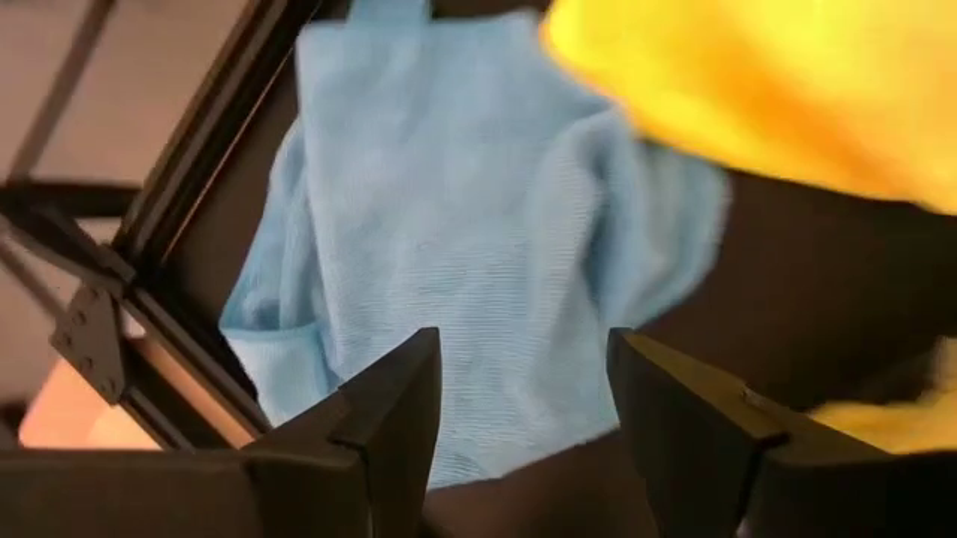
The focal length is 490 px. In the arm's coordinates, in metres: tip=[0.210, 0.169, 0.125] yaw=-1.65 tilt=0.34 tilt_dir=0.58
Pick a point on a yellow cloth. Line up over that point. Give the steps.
Yellow cloth: at (748, 75)
Where the gripper would land: (556, 296)
Offset right in the image ~ 0.072 m
Offset up in the image ~ 0.089 m
Image right, in the arm's axes = (cos(yaw), sin(yaw)) = (cos(-1.65), sin(-1.65)) = (-0.079, -0.997)
Image up, in the arm's axes = (-sin(yaw), cos(yaw)) = (0.997, -0.079)
Move = offset right * image right + offset up * image up = 0.072 * (-0.079, -0.997) + 0.089 * (0.997, -0.079) = (0.083, -0.079) m
Goal = tip + move = (0.210, 0.169) + (0.083, -0.079) = (0.293, 0.090) m
Distance to move = sqrt(0.083**2 + (-0.079)**2) = 0.115 m
Lined up already (within 0.02 m)? 0.115 >= 0.02, so no
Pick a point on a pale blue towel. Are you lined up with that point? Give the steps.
Pale blue towel: at (447, 238)
Where the gripper would land: (556, 296)
Offset right in the image ~ -0.055 m
Offset up in the image ~ 0.026 m
Image right, in the arm's axes = (cos(yaw), sin(yaw)) = (cos(-1.65), sin(-1.65)) = (-0.079, -0.997)
Image up, in the arm's axes = (-sin(yaw), cos(yaw)) = (0.997, -0.079)
Move = offset right * image right + offset up * image up = -0.055 * (-0.079, -0.997) + 0.026 * (0.997, -0.079) = (0.030, 0.053) m
Goal = tip + move = (0.210, 0.169) + (0.030, 0.053) = (0.240, 0.222) m
Distance to move = sqrt(0.030**2 + 0.053**2) = 0.061 m
Lined up (within 0.02 m)? 0.061 >= 0.02, so no
